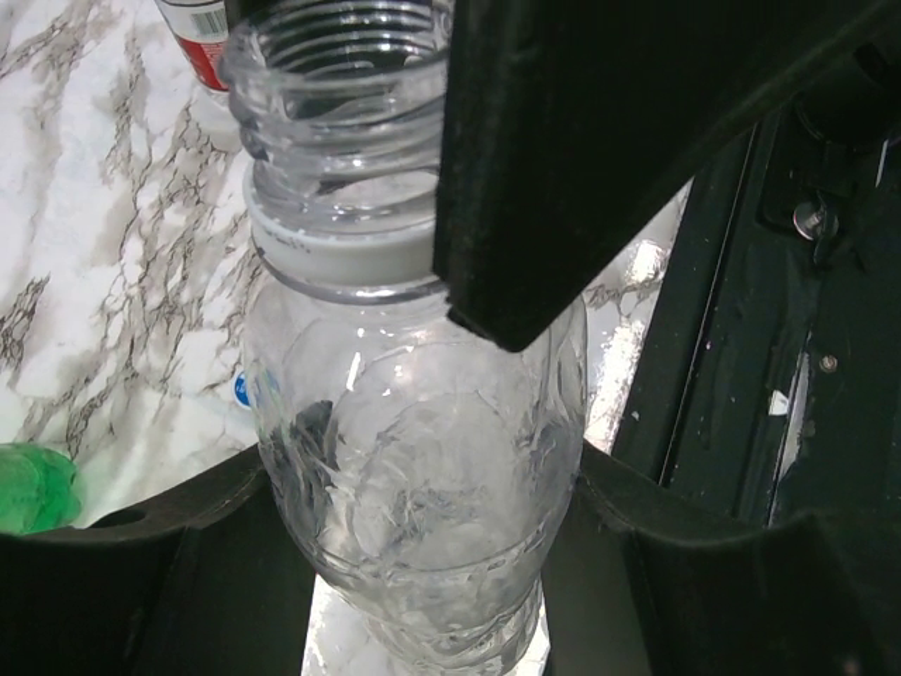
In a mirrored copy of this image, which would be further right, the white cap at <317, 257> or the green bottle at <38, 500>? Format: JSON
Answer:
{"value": "the green bottle"}
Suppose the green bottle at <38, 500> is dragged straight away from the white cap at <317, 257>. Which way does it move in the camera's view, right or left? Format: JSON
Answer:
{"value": "left"}
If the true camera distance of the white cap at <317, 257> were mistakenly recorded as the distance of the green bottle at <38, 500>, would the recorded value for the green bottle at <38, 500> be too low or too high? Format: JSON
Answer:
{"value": "too low"}
